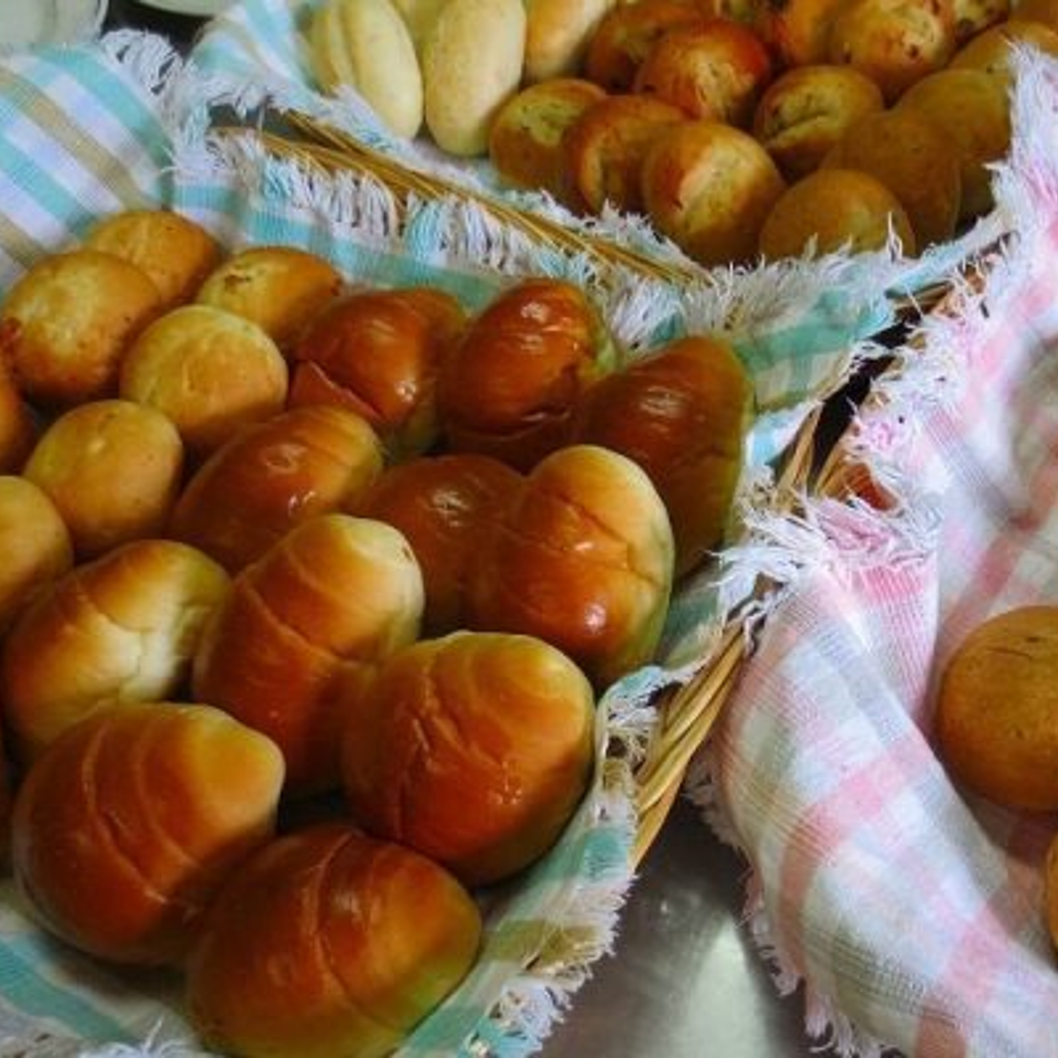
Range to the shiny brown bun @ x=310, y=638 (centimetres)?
Estimated at 57.9 centimeters.
